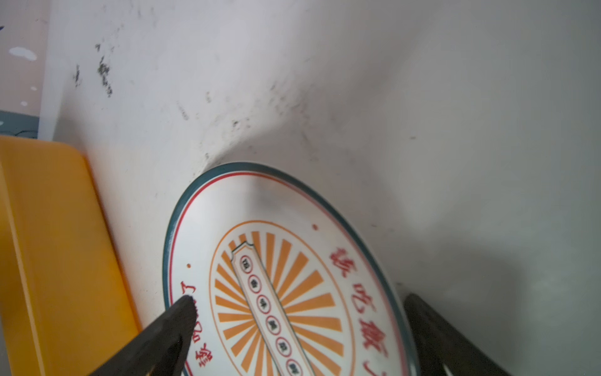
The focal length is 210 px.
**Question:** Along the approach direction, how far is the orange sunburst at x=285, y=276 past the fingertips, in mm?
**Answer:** Around 22 millimetres

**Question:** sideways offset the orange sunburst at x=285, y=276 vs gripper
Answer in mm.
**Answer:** 8 millimetres left

